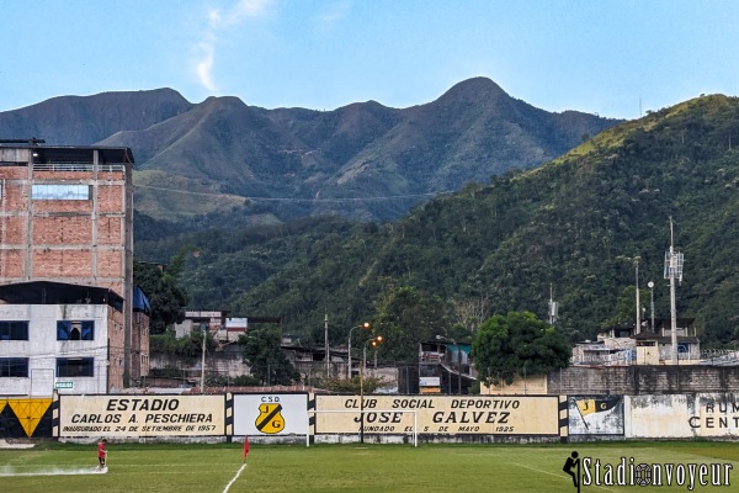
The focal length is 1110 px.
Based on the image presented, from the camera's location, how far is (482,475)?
121 ft

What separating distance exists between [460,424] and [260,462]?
20358 millimetres

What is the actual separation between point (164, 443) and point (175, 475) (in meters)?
23.8

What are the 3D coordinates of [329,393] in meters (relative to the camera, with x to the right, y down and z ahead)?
(-2.22, 8.18, 61.62)

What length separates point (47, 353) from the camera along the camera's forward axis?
79.8 m

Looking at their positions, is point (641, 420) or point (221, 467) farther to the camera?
point (641, 420)

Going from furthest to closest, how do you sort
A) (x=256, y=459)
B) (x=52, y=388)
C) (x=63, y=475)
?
(x=52, y=388) > (x=256, y=459) > (x=63, y=475)

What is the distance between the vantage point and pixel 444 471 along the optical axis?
3834 cm

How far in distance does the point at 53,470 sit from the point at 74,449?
716 inches

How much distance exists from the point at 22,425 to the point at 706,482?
131 ft

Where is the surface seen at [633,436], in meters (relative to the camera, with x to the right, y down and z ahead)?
(14.70, 10.59, 61.72)

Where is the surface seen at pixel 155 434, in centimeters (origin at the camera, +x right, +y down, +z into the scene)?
(-1173, 1031, 6084)

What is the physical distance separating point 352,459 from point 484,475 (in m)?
10.6

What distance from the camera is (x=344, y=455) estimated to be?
49.5 meters

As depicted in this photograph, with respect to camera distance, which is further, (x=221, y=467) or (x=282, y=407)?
(x=282, y=407)

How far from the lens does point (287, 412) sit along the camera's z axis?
198 ft

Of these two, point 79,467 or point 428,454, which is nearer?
point 79,467

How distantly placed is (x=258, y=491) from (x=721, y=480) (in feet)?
47.4

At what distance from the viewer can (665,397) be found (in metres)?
62.1

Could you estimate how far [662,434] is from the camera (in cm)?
6178

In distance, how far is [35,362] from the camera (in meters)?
79.8

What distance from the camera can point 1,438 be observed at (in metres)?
60.6

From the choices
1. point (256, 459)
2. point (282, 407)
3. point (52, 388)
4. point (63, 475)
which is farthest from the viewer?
point (52, 388)
